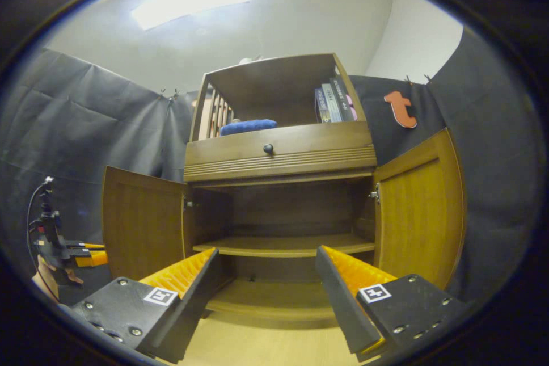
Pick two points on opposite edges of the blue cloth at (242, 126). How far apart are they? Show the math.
Actual size: about 18.0 cm
Edge pixels: (220, 130), (275, 122)
Size in the image = sqrt((275 - 220)^2 + (130 - 122)^2) = 56 px
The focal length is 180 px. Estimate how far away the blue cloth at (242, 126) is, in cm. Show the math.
Distance = focal length * actual size / size in the image = 180 * 18.0 / 56 = 57.9 cm
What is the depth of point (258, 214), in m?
0.897
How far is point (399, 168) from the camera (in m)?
0.294
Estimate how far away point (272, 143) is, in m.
0.479
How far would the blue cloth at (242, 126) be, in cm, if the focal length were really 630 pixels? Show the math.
Distance = focal length * actual size / size in the image = 630 * 18.0 / 56 = 202.5 cm
